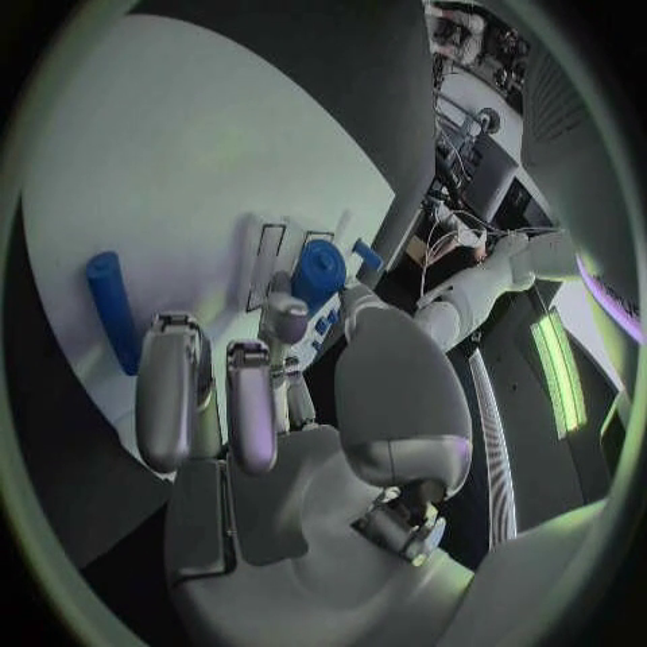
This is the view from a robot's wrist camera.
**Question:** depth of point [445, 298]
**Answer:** About 325 millimeters.

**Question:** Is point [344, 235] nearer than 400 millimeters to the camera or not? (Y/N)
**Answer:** Y

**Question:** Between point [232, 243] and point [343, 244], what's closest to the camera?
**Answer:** Point [232, 243] is the nearer one.

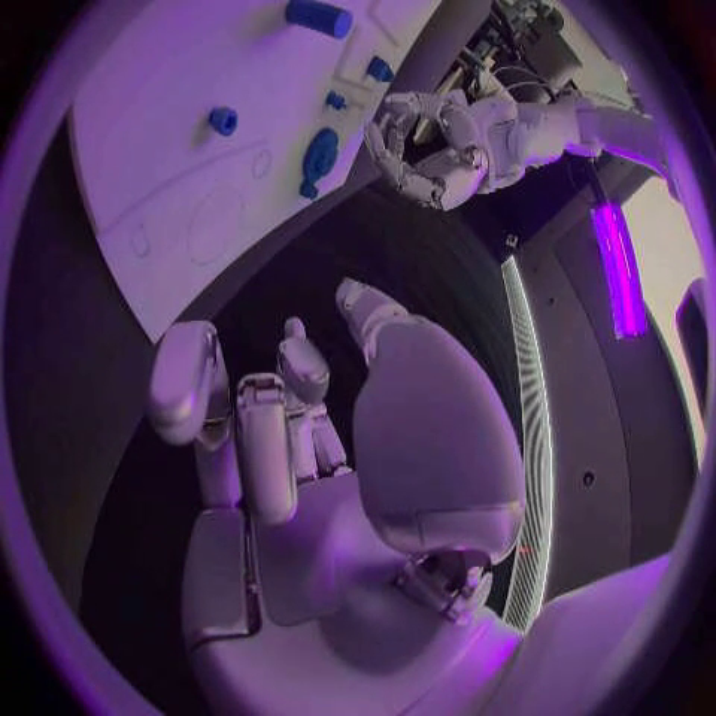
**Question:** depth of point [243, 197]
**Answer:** About 149 millimeters.

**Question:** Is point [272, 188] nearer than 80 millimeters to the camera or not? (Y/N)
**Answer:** N

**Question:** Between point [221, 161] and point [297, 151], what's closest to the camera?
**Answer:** Point [221, 161] is the nearer one.

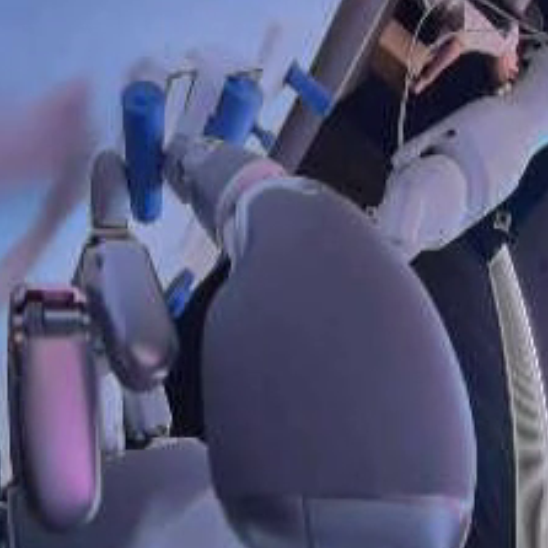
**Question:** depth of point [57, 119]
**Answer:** About 87 millimeters.

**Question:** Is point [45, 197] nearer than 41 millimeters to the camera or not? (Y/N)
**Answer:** N

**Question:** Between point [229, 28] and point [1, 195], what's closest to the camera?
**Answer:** Point [1, 195] is the nearer one.

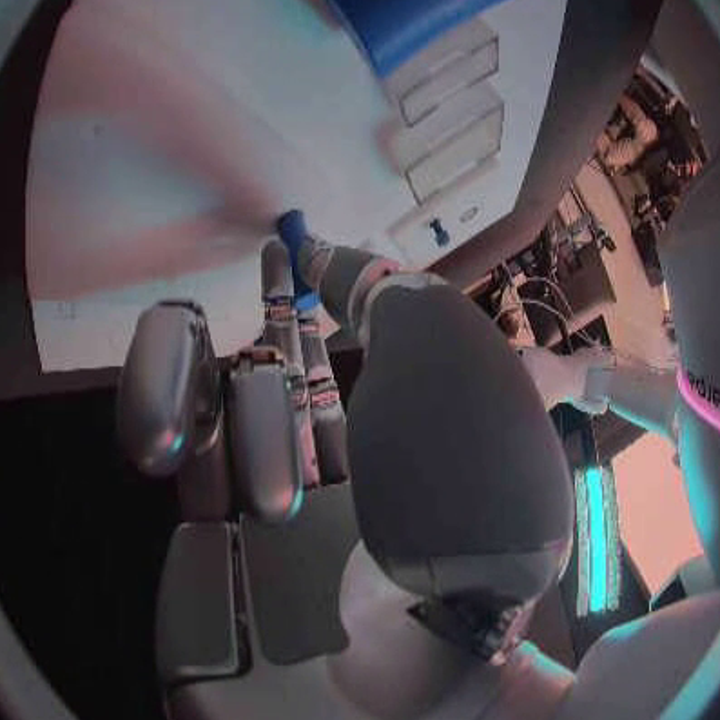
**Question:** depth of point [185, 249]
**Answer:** About 113 millimeters.

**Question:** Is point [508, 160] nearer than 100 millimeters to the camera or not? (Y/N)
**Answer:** N

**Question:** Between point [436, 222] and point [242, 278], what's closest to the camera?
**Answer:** Point [242, 278] is the nearer one.

